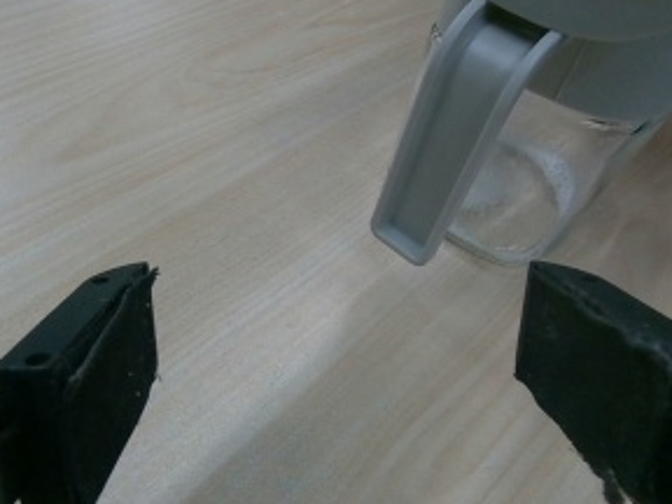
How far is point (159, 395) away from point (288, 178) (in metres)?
0.100

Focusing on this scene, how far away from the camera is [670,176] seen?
24.7 cm

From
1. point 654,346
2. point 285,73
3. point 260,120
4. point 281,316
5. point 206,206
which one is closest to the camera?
point 654,346

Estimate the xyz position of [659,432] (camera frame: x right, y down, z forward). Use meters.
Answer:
(0.042, 0.023, 0.068)

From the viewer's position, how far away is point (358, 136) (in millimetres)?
230

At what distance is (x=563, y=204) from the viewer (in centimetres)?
17.8

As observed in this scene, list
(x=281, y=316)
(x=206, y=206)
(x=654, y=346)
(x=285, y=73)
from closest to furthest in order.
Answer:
(x=654, y=346), (x=281, y=316), (x=206, y=206), (x=285, y=73)

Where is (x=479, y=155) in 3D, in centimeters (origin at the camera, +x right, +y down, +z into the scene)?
(3.6, -2.4, 13.1)

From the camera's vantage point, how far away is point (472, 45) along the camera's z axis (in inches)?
4.89

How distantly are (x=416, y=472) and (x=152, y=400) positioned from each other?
0.077 m

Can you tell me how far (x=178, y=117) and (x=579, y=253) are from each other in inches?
6.90

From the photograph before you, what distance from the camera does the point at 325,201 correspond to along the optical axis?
0.658ft

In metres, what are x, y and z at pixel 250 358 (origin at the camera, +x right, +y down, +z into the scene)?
(-0.026, 0.033, 0.154)

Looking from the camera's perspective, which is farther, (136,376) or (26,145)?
(26,145)

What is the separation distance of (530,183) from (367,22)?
15.5cm

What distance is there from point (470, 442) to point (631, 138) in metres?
0.099

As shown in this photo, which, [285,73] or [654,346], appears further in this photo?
[285,73]

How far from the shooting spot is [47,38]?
239mm

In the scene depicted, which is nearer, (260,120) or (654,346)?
(654,346)

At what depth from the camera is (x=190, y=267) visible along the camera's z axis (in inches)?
6.73

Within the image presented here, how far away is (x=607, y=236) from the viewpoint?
0.214m

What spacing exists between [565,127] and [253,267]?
10.6 centimetres

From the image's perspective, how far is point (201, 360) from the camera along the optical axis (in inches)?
5.94
